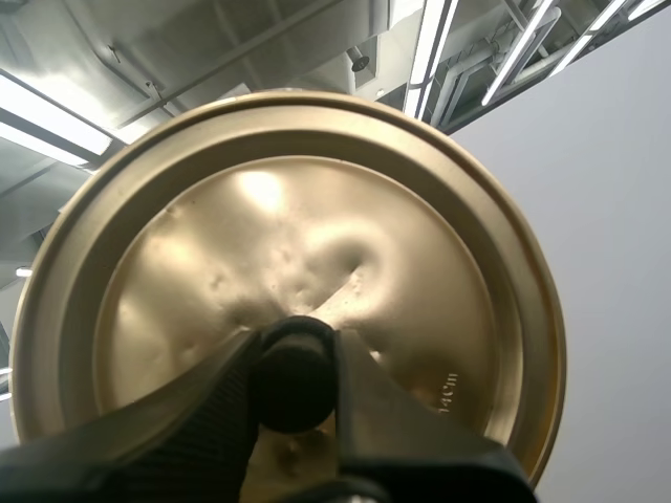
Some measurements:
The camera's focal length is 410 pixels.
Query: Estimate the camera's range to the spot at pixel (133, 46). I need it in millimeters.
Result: approx. 1882 millimeters
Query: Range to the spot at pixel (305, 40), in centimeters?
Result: approx. 222.2 centimeters
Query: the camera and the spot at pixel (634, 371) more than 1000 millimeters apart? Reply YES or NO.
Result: NO
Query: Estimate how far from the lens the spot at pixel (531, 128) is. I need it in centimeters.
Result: approx. 56.7 centimeters
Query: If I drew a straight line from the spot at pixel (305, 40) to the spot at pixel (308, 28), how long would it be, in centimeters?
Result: approx. 7.1 centimeters
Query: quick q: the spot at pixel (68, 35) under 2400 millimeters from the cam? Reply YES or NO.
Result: YES
